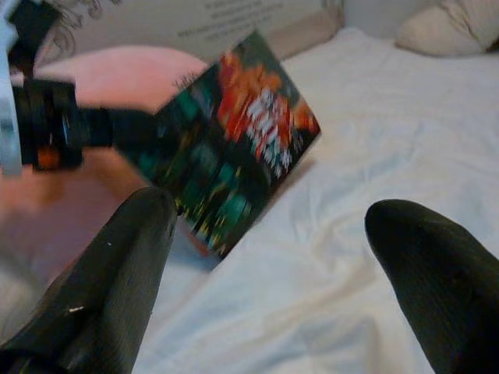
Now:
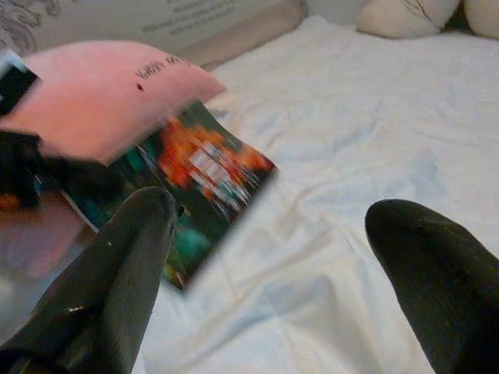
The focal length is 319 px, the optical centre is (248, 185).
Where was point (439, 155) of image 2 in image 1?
[486, 191]
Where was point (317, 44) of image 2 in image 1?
[353, 58]
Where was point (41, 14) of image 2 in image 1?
[83, 15]
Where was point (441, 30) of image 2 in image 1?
[487, 50]
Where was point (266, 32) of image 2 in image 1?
[301, 42]
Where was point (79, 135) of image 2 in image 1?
hidden
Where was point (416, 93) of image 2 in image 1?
[460, 119]
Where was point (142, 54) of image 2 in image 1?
[179, 62]
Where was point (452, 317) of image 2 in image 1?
on the gripper
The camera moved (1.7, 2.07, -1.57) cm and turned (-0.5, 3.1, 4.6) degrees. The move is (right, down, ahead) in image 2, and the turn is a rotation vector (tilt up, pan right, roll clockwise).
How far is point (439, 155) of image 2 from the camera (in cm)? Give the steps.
In image 1: (486, 191)
Lens distortion: small
With the camera's turn undone = (486, 191) rotated by (0.5, -3.1, -4.6) degrees = (460, 170)
Disparity in x = 460 - 439 = 21 px
Pixels from centre = 460 - 248 = 212 px
Depth = (focal length · move right - pixels from centre · move ahead) / disparity = (319 · 1.7 - 212 · (-1.57)) / 21 = (542.3 - (-332.84)) / 21 = 875.14 / 21 = 41.7 cm
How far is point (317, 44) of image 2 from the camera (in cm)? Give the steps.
In image 1: (353, 58)
Lens distortion: small
With the camera's turn undone = (353, 58) rotated by (0.5, -3.1, -4.6) degrees = (324, 49)
Disparity in x = 324 - 317 = 7 px, too small to triangulate
Depth by eye ≈ 90.5 cm
